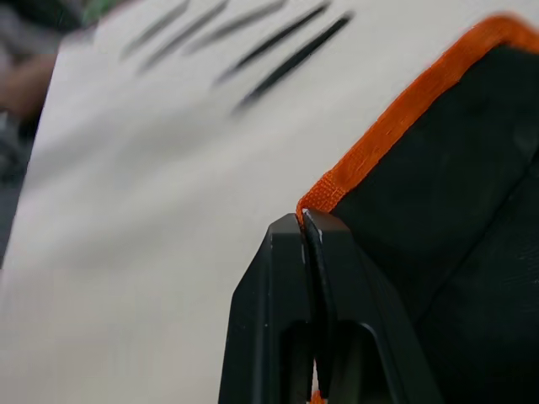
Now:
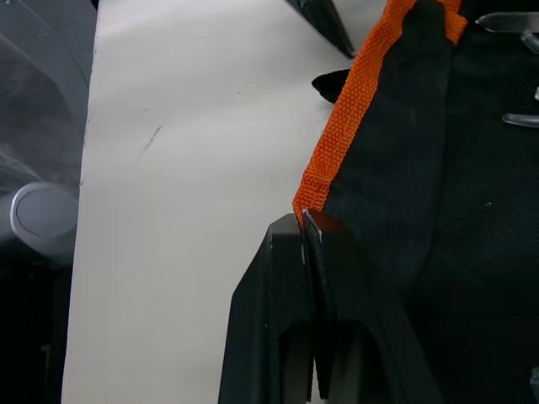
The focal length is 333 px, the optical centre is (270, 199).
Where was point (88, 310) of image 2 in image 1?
out of view
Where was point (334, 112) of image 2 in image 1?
moved
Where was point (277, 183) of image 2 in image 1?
out of view
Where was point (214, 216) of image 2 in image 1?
out of view
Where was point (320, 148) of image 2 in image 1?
moved
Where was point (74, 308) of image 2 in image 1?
out of view
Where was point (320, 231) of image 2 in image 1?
on the gripper
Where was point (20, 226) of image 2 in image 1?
out of view
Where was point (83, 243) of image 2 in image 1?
out of view
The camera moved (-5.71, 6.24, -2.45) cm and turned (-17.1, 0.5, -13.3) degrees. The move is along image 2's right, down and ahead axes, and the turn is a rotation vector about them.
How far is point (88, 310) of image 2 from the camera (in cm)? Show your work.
In image 1: out of view, so can't triangulate
Estimated depth: about 14.3 cm
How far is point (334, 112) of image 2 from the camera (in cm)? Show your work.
In image 1: it moved, so can't triangulate
Estimated depth: about 11.0 cm
